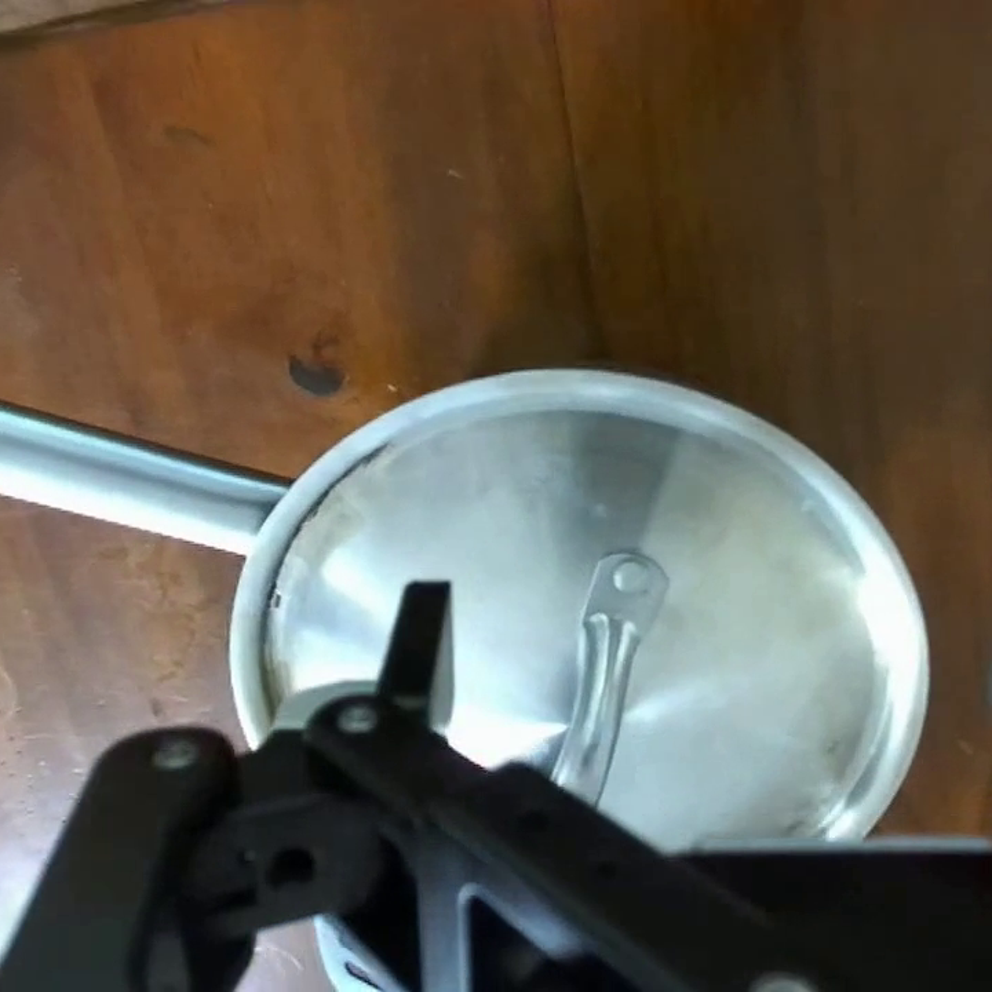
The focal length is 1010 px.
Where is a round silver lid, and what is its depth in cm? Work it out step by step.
Position in the image: (657, 549)
Opposite edges: (278, 510), (925, 686)
Size in pixels = sqrt((925 - 278)^2 + (686 - 510)^2) = 671 px
Physical size: about 18.1 cm
Distance from the camera = focal length * physical size / size in pixels = 1010 * 18.1 / 671 = 27.2 cm
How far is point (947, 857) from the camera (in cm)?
9.5
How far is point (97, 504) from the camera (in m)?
0.265
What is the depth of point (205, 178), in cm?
32.3
